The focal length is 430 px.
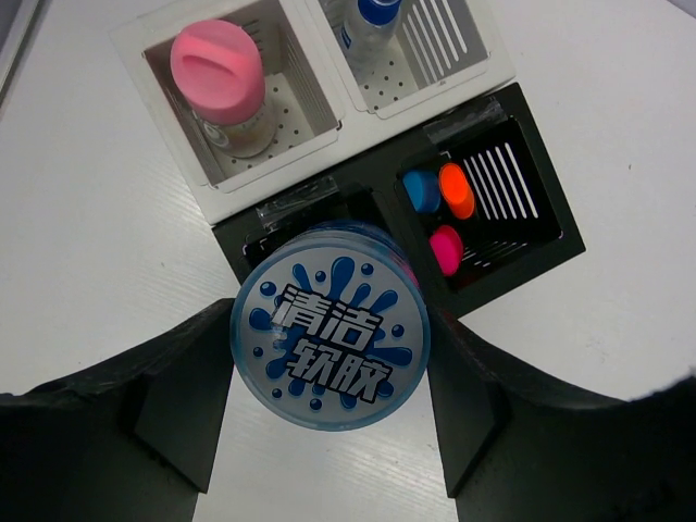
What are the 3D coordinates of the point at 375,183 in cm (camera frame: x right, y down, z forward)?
(1.5, -4.4, 23.1)

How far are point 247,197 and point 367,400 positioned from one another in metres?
0.130

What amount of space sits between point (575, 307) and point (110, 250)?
40.9 centimetres

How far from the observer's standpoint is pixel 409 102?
22.8 cm

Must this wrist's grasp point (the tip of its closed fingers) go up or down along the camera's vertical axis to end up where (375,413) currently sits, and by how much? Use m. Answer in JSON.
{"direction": "down", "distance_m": 0.031}

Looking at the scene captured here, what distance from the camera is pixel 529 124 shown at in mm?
239

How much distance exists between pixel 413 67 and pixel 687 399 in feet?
1.084

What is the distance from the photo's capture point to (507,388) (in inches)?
2.93

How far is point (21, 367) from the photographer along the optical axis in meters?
0.336

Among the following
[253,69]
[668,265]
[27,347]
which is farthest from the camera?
[668,265]

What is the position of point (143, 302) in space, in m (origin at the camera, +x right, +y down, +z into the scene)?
(-0.166, 0.031, 0.344)

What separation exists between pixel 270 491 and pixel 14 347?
24.0 cm

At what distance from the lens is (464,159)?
12.55 inches

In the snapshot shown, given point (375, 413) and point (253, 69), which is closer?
point (375, 413)

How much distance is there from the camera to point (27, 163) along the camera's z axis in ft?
1.063

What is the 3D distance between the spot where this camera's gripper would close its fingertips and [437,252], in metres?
0.116

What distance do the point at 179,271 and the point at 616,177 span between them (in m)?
0.395

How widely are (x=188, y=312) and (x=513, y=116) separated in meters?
0.278

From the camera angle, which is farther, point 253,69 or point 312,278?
point 253,69

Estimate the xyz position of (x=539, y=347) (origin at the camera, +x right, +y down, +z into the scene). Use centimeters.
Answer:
(17.8, 7.6, 39.4)

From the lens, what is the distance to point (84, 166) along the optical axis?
329 mm

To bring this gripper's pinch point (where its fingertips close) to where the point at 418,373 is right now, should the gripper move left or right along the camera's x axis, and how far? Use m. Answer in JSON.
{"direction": "right", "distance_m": 0.028}

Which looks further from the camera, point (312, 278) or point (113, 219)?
point (113, 219)

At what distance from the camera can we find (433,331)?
13.0cm

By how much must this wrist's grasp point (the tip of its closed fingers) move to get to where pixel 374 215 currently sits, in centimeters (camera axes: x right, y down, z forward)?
(2.1, -4.4, 8.9)

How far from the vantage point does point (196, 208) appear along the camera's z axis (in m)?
0.343

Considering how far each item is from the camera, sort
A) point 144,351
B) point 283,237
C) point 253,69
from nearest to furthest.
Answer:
point 144,351
point 253,69
point 283,237
